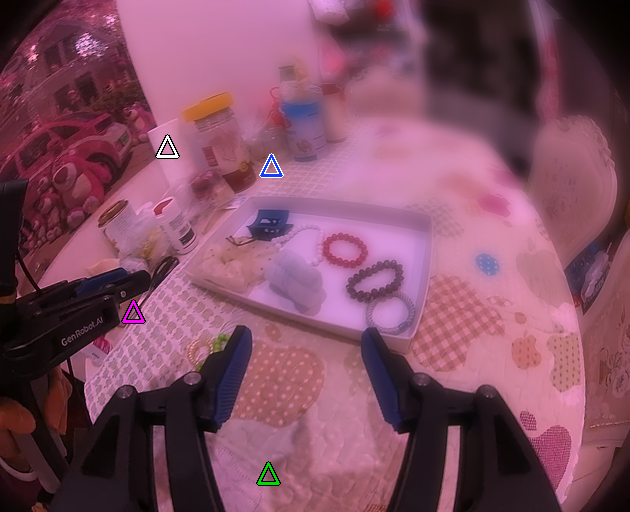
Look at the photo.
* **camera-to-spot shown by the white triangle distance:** 434 mm.
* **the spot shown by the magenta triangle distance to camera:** 354 mm.
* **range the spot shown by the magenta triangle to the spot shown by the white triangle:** 367 mm.
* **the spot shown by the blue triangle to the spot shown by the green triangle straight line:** 688 mm.
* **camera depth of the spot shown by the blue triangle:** 643 mm.
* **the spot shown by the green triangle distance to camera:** 167 mm.
